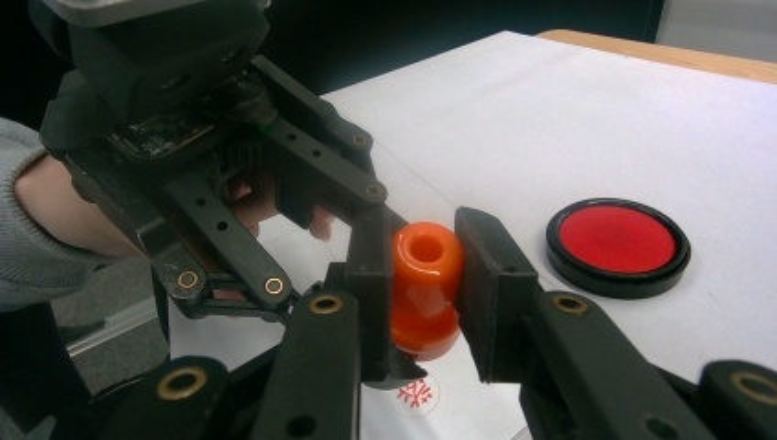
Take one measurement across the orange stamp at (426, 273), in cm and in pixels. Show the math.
True span: about 3.3 cm
Opposite edges: (425, 360), (428, 222)
Span in the image = sqrt((428 - 425)^2 + (360 - 222)^2) = 138 px
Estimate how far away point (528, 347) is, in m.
0.07
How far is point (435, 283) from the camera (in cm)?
8.1
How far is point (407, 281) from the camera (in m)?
0.08
